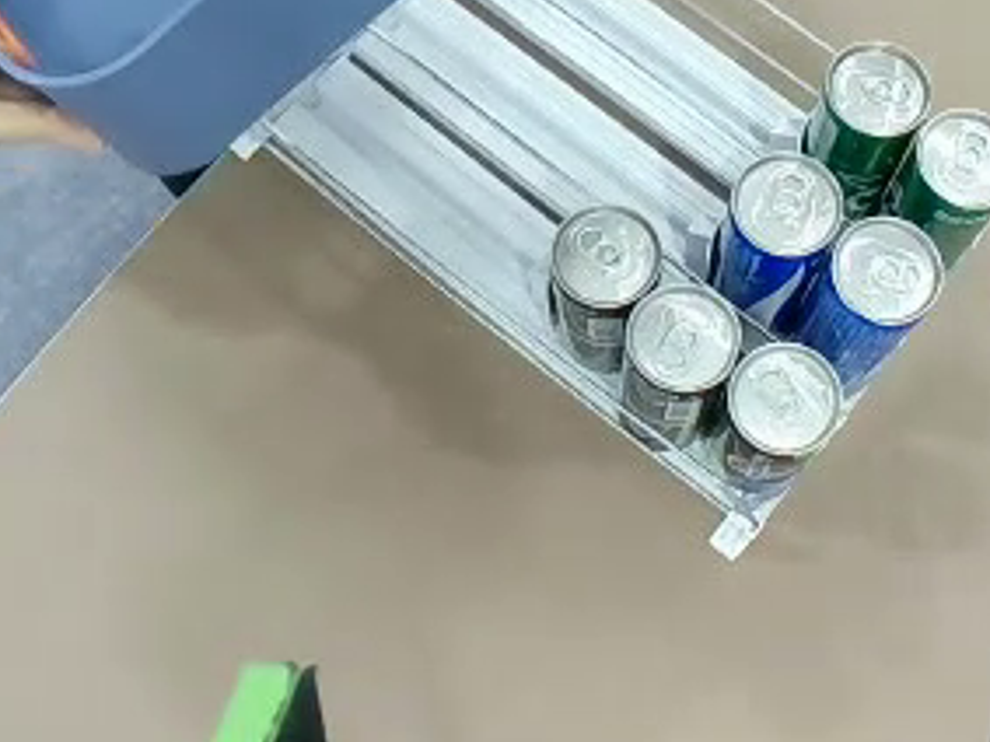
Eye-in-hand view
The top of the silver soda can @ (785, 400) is 12.6 centimeters above the work surface.
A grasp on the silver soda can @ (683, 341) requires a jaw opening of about 4.5 centimeters.
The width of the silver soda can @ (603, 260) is 4.3 centimeters.
